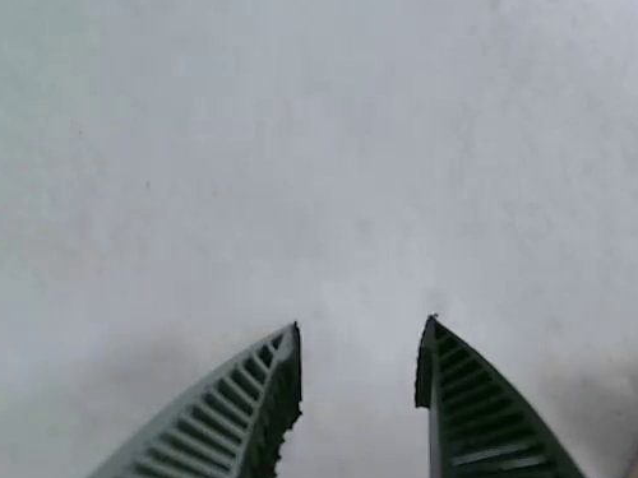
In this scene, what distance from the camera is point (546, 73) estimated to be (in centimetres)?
16.3

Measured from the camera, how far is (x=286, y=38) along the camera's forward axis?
158 millimetres

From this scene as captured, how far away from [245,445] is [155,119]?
0.316ft

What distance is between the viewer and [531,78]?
16.2cm

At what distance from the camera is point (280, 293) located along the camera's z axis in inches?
6.10

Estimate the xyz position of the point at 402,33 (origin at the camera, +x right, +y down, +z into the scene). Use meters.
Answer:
(0.023, -0.057, 0.160)

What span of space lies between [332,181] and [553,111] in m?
0.066

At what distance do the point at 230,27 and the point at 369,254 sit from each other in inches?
2.84

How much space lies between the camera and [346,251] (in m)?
0.157

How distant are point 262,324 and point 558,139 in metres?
0.098

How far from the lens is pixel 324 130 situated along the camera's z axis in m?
0.158

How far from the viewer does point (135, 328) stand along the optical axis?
0.152m

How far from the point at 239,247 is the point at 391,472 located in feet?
0.239

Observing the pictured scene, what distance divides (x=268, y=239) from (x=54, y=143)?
6.1cm

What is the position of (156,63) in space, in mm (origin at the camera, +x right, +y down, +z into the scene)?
(-43, -47, 156)

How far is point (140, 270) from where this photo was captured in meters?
0.153

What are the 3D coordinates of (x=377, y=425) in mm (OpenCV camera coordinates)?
(16, 50, 155)

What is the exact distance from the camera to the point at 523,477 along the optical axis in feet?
0.285
